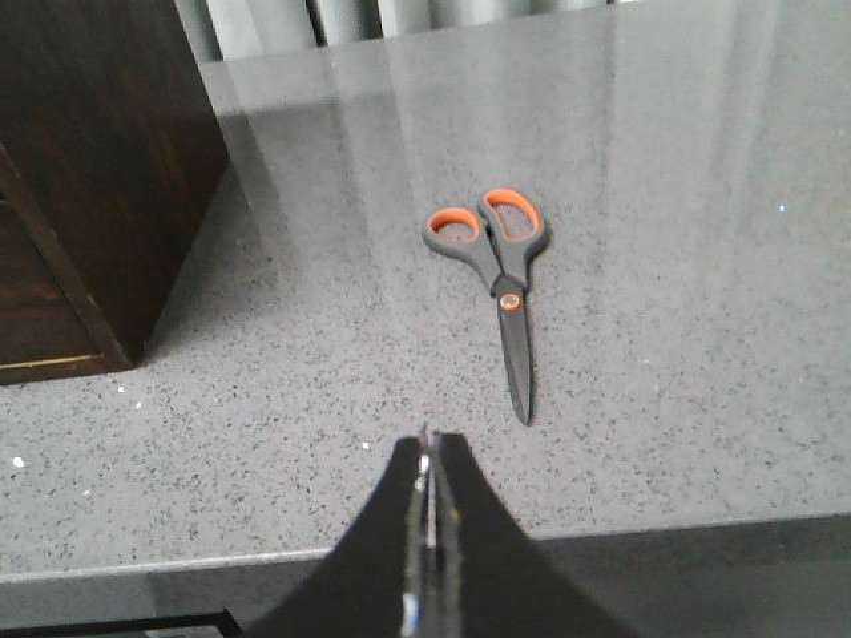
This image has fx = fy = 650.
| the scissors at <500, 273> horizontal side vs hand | Right. |
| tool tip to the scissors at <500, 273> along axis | 263 mm. |
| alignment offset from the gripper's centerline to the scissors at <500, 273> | 44 mm right and 45 mm down. |
